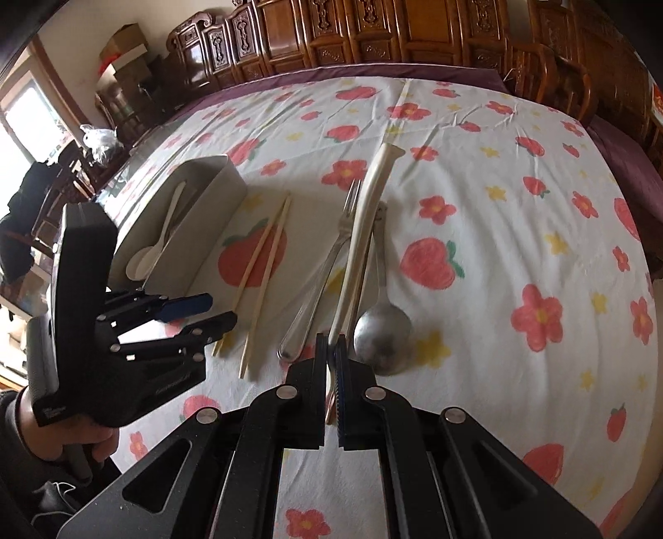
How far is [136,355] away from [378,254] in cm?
19.7

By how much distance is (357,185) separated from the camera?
10.23 inches

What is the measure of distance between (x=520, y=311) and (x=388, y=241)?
12.9cm

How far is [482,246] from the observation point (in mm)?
193

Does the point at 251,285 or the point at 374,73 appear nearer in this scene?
the point at 251,285

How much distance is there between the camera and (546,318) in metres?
0.15

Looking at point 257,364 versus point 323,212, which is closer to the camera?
point 257,364

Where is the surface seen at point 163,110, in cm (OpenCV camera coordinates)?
(-117.0, -119.1, 121.2)

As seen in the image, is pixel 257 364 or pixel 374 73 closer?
pixel 257 364

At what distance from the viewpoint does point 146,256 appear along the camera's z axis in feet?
0.87

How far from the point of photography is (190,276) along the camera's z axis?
0.25 meters

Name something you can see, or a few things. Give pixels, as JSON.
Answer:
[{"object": "white plastic fork", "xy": [365, 232]}]

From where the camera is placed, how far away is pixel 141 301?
16.8 centimetres

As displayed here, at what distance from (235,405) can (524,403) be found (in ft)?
0.73

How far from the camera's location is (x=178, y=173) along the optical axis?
300mm

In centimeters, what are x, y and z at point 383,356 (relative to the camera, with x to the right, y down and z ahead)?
(3.7, 5.3, 17.0)

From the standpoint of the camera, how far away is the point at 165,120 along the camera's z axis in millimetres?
1203

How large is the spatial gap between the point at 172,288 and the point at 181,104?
1913 millimetres
